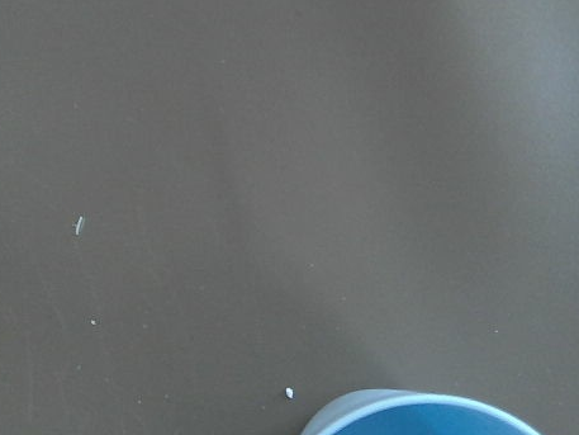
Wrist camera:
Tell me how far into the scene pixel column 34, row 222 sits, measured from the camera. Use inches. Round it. 9 inches
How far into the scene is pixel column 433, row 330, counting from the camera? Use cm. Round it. 22 centimeters
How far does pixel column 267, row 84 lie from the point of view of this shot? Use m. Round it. 0.23 meters
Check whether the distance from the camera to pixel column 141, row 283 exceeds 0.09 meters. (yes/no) yes
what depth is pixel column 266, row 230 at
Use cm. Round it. 22 centimeters
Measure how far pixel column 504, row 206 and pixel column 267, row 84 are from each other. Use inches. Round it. 4 inches
